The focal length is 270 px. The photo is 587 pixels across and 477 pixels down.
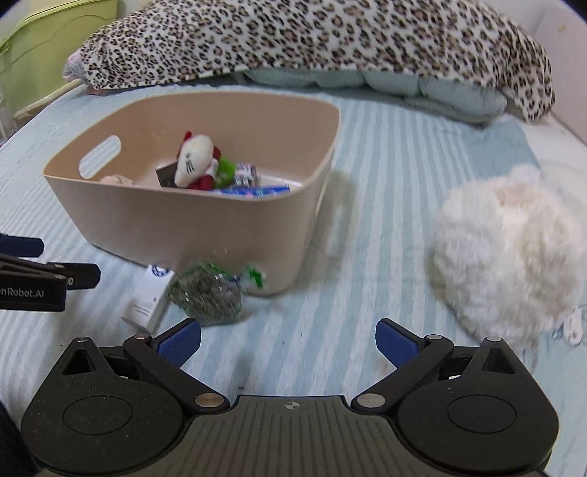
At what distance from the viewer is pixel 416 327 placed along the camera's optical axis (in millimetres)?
219

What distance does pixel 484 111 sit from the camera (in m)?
0.494

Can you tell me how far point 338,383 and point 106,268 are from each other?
0.261 metres

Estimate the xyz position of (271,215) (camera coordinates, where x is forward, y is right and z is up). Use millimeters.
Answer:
(158, -13, 24)

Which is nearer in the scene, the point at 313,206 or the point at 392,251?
the point at 313,206

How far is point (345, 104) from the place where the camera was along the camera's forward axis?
52.4cm

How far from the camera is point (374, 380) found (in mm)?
194

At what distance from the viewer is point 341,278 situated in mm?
253

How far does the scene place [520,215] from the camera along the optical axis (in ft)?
0.576

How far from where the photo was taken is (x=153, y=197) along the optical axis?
0.156 m

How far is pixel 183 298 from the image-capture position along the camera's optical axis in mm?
211

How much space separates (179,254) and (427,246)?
0.811 ft

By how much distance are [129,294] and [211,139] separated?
0.225 meters

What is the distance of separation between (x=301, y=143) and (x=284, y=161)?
3.6 centimetres

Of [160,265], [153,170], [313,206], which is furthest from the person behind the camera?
[153,170]

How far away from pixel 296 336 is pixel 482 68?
0.654 meters

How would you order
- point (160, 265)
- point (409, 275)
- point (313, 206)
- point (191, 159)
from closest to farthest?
point (313, 206) < point (160, 265) < point (409, 275) < point (191, 159)

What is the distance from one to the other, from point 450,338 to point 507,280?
0.076 m

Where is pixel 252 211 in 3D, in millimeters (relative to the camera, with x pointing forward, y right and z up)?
(152, -23, 26)

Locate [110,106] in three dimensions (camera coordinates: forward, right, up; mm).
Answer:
(564, -518, 430)

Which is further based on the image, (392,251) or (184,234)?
(392,251)

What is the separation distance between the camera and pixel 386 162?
14.87 inches

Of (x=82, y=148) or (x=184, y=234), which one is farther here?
(x=82, y=148)
